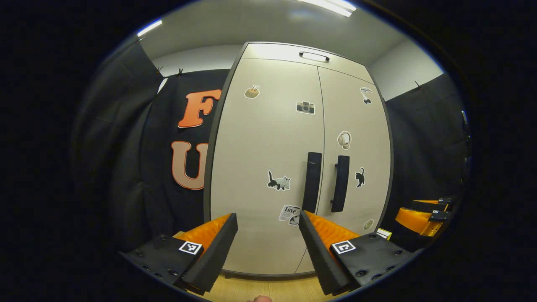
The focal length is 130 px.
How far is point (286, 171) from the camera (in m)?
0.292
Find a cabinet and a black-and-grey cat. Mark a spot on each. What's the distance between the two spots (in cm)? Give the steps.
Cabinet: at (260, 167), depth ≈ 29.2 cm
Black-and-grey cat: at (279, 182), depth ≈ 28.8 cm
Offset in the image plane ≈ 5.5 cm
Depth offset = 29.2 - 28.8 = 0.4 cm
Total distance = √(offset in the image plane² + depth offset²) = √(5.5² + 0.4²) = 5.5 cm
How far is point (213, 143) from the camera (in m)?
0.292
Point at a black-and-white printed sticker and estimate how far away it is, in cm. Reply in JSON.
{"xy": [289, 212], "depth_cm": 27.9}
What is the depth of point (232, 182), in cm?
28.5
